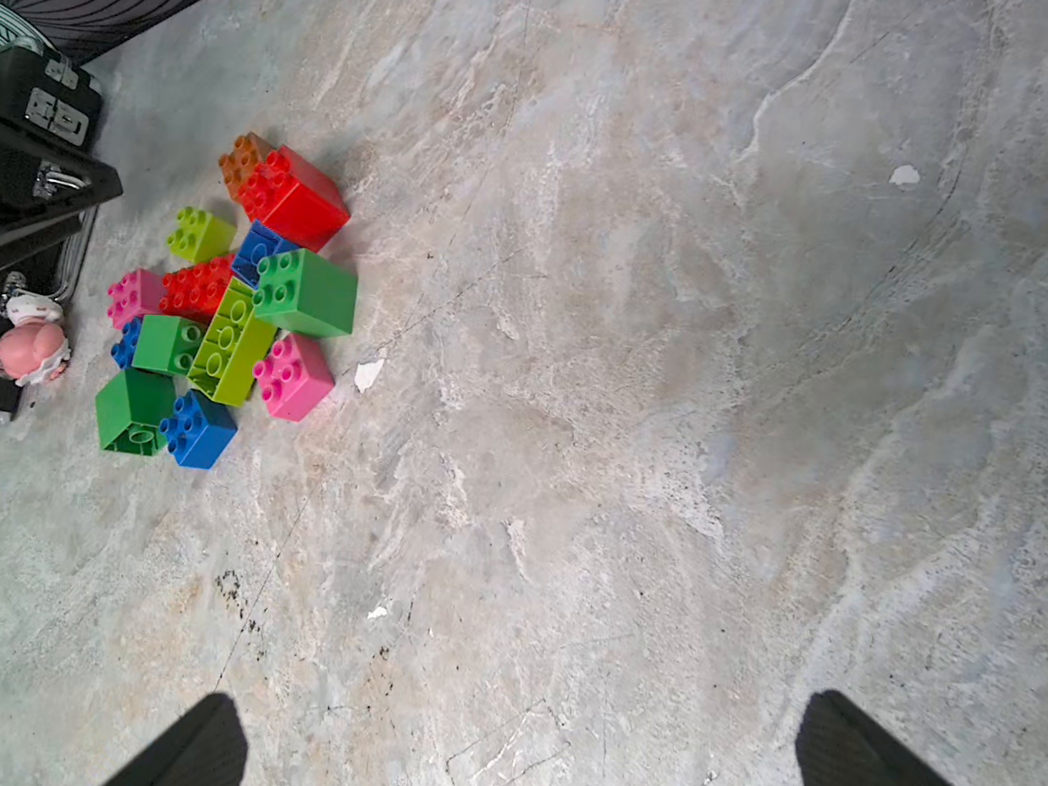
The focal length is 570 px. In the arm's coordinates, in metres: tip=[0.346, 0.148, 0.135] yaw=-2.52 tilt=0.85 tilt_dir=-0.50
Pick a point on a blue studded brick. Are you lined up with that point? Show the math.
Blue studded brick: pixel (199, 428)
Spot straight below the gripper: (674, 645)
Offset right in the image ≈ -0.262 m
Offset up in the image ≈ 0.099 m
Image right, in the arm's axes = (cos(yaw), sin(yaw)) = (cos(-2.52), sin(-2.52)) = (-0.813, -0.582)
Image up, in the arm's axes = (-sin(yaw), cos(yaw)) = (0.582, -0.813)
Move = offset right × image right + offset up × image up = -0.262 × (-0.813, -0.582) + 0.099 × (0.582, -0.813) = (0.271, 0.072) m
New position = tip + move = (0.346, 0.148) + (0.271, 0.072) = (0.617, 0.220) m
Length of the move = √(0.271² + 0.072²) = 0.280 m
Lined up (within 0.02 m)? 0.280 ≥ 0.02, so no
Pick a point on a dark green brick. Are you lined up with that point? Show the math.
Dark green brick: pixel (306, 293)
Spot straight below the gripper: (674, 645)
Offset right in the image ≈ -0.166 m
Offset up in the image ≈ 0.152 m
Image right, in the arm's axes = (cos(yaw), sin(yaw)) = (cos(-2.52), sin(-2.52)) = (-0.813, -0.582)
Image up, in the arm's axes = (-sin(yaw), cos(yaw)) = (0.582, -0.813)
Move = offset right × image right + offset up × image up = -0.166 × (-0.813, -0.582) + 0.152 × (0.582, -0.813) = (0.223, -0.027) m
New position = tip + move = (0.346, 0.148) + (0.223, -0.027) = (0.569, 0.121) m
Length of the move = √(0.223² + (-0.027)²) = 0.225 m
Lined up (within 0.02 m)? 0.225 ≥ 0.02, so no
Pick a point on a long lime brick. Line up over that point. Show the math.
Long lime brick: pixel (228, 341)
Spot straight below the gripper: (674, 645)
Offset right in the image ≈ -0.250 m
Offset up in the image ≈ 0.149 m
Image right, in the arm's axes = (cos(yaw), sin(yaw)) = (cos(-2.52), sin(-2.52)) = (-0.813, -0.582)
Image up, in the arm's axes = (-sin(yaw), cos(yaw)) = (0.582, -0.813)
Move = offset right × image right + offset up × image up = -0.250 × (-0.813, -0.582) + 0.149 × (0.582, -0.813) = (0.290, 0.024) m
New position = tip + move = (0.346, 0.148) + (0.290, 0.024) = (0.636, 0.172) m
Length of the move = √(0.290² + 0.024²) = 0.291 m
Lined up before moving (within 0.02 m)? 0.291 ≥ 0.02, so no
